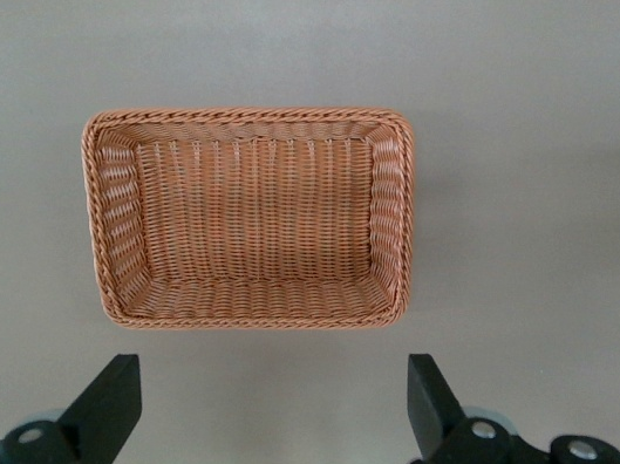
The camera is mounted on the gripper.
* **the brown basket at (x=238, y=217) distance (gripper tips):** 38 cm.
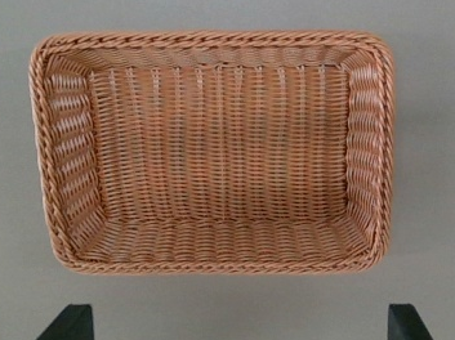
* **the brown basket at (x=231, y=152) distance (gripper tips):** 38 cm.
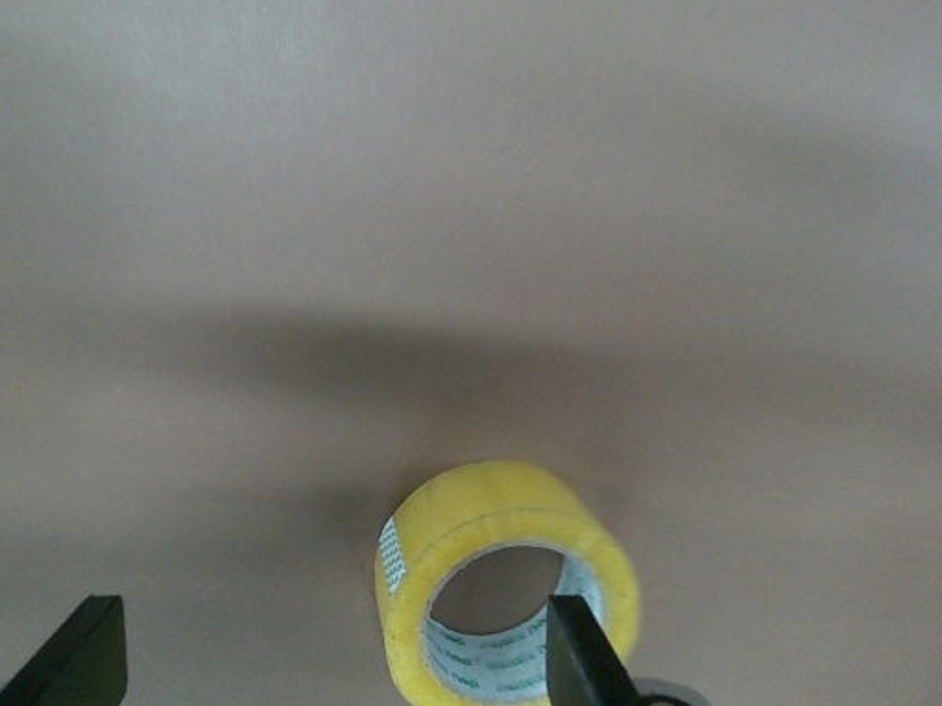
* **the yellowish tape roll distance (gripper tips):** 19 cm.
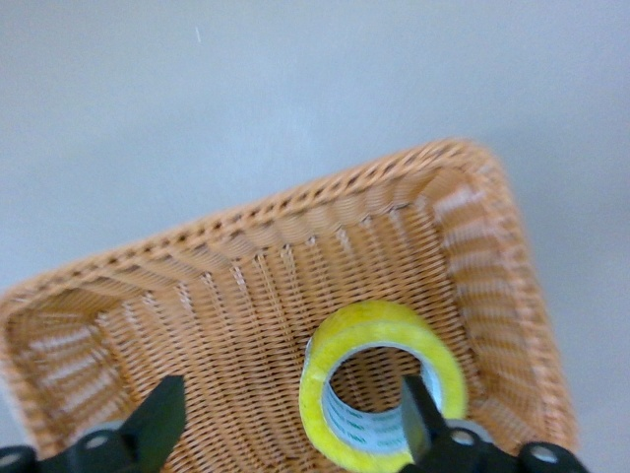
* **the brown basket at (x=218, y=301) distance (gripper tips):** 15 cm.
